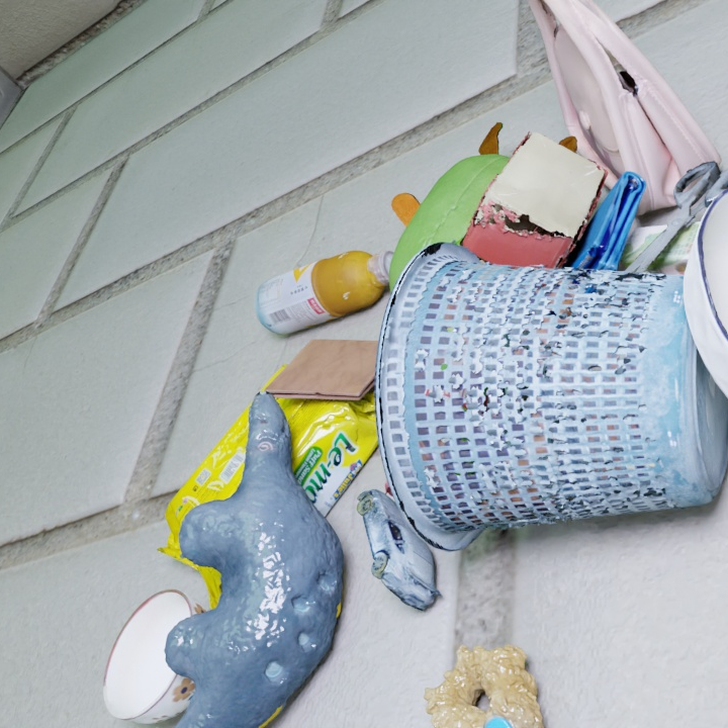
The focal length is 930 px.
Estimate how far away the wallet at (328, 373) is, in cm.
89.2
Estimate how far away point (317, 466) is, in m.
0.87
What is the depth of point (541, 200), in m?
0.75
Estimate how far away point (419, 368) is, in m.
0.76
